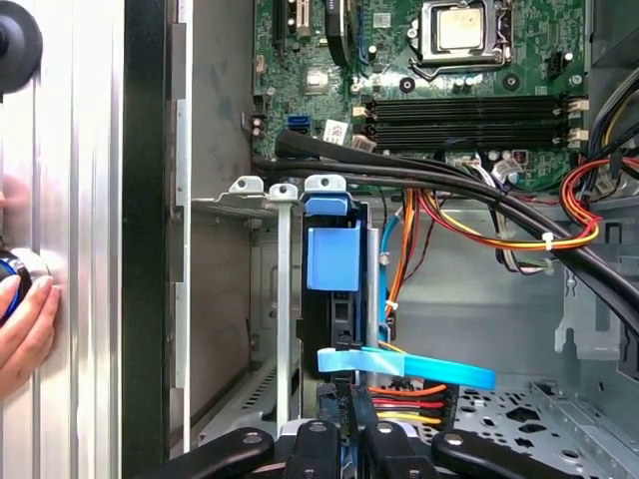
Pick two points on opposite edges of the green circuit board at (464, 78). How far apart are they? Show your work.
True size ≈ 24.5 cm
Endpoints: (254, 78), (584, 78)
Size in pixels = 584 - 254 = 330 px
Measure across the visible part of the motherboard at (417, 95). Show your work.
True size ≈ 24.4 cm
Endpoints: (254, 95), (583, 95)
Size in pixels = 583 - 254 = 329 px
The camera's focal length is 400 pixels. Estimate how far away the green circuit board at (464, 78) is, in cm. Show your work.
Distance from the camera = focal length × true size / size in pixels = 400 × 24.5 / 330 = 29.7 cm
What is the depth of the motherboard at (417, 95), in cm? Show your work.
Distance from the camera = focal length × true size / size in pixels = 400 × 24.4 / 329 = 29.7 cm
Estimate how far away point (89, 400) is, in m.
0.355
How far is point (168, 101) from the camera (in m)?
0.159
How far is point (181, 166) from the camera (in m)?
0.163
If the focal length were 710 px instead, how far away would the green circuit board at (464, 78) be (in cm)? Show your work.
Distance from the camera = focal length × true size / size in pixels = 710 × 24.5 / 330 = 52.7 cm
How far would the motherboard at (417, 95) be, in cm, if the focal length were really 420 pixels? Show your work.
Distance from the camera = focal length × true size / size in pixels = 420 × 24.4 / 329 = 31.1 cm
